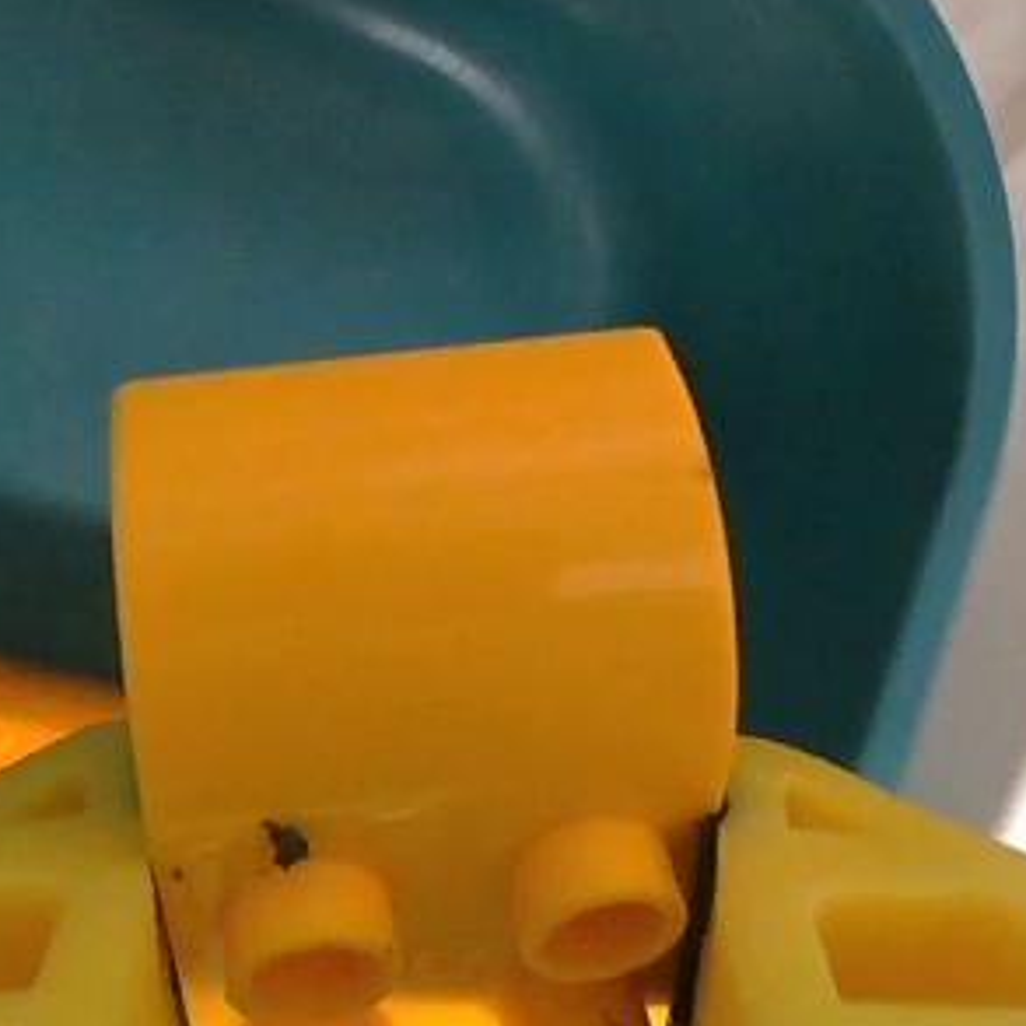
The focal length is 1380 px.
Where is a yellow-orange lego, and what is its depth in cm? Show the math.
Position in the image: (421, 583)
Edge pixels: (138, 773), (733, 709)
Size in pixels = sqrt((733 - 138)^2 + (773 - 709)^2) = 598 px
Actual size ≈ 3.1 cm
Depth = focal length * actual size / size in pixels = 1380 * 3.1 / 598 = 7.2 cm
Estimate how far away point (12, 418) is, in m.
0.164
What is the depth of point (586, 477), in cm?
7.2
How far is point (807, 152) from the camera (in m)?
0.144
